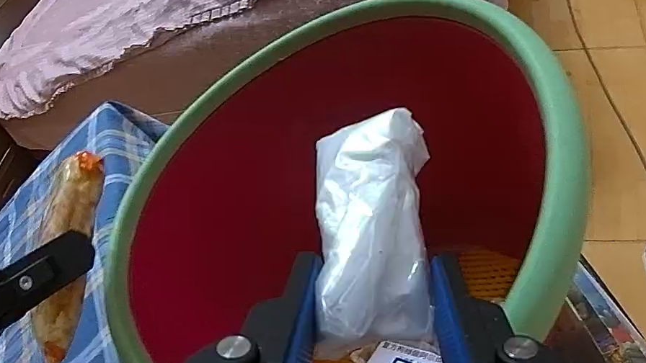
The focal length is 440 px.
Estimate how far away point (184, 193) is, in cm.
26.3
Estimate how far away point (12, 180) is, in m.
1.426
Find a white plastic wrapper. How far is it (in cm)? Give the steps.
Location: (373, 278)
Edges: (322, 233), (420, 232)
Apparent span = √((420 - 322)² + (233 - 232)²) = 98 px
Actual span ≈ 2.7 cm
Depth = focal length · actual span / apparent span = 440 · 2.7 / 98 = 12.1 cm
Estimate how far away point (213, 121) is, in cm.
27.6
